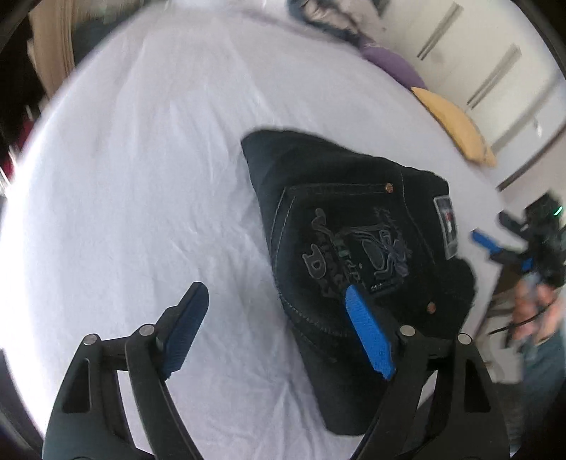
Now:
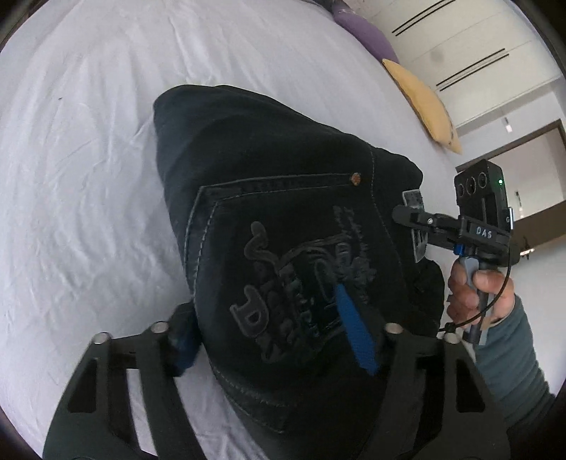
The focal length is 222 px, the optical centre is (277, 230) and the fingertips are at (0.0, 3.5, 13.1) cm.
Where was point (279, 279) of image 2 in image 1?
[333, 246]
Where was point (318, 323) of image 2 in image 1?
[365, 282]
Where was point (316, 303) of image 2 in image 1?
[364, 267]
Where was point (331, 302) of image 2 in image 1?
[379, 269]
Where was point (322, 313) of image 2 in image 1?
[368, 277]
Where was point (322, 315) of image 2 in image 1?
[367, 278]
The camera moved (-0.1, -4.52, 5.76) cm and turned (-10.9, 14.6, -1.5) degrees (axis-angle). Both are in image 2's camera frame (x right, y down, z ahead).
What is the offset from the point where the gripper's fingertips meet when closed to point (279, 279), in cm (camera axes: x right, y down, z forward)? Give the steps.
In image 1: (333, 246)
Lens distortion: small
Corrected for the turn = (333, 246) rotated by (10.9, -14.6, 1.5) degrees = (275, 204)
Disparity in y = 204 - 279 = -75 px
Pixels from centre = 204 - 230 = -26 px
Depth = (focal length · move down - pixels from centre · move ahead) / disparity = (222 · (-4.52) - (-26) · 5.76) / (-75) = (-1003.44 - (-149.76)) / (-75) = -853.68 / (-75) = 11.4 cm
Right of the camera = (x - centre x) · depth / focal length = (279 - 277) · 11.4 / 222 = 0.1 cm
Down from the camera = (y - centre y) · depth / focal length = (279 - 230) · 11.4 / 222 = 2.5 cm
From the fingertips = (right, down, depth) - fingertips = (0.1, 2.5, 11.4) - (0.0, 3.5, 13.1) = (0.1, -1.0, -1.7) cm
Would the fingertips close on that exact spot? maybe
